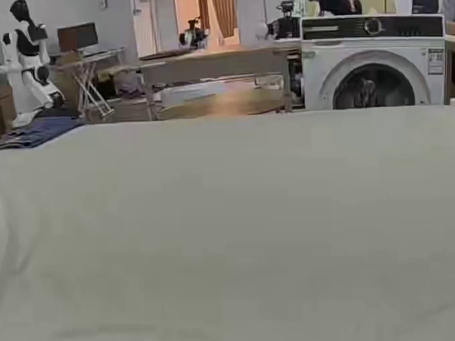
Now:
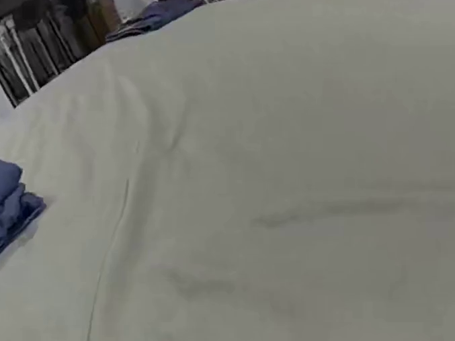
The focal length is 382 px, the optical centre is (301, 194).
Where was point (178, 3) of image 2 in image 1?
[59, 122]
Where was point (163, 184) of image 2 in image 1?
[9, 299]
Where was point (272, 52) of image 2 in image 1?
[112, 192]
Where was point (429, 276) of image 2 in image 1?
out of view
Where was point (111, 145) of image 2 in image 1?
out of view
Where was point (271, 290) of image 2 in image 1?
out of view
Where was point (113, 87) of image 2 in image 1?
out of view
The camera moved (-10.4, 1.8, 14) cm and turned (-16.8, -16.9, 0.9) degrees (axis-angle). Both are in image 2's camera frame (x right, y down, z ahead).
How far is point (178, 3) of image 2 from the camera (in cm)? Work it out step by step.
Match in image 1: (59, 122)
Lens distortion: too large to triangulate
Depth by eye ≈ 111.6 cm
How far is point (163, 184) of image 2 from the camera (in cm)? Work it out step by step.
Match in image 1: (9, 299)
Lens distortion: too large to triangulate
Depth by eye ≈ 34.4 cm
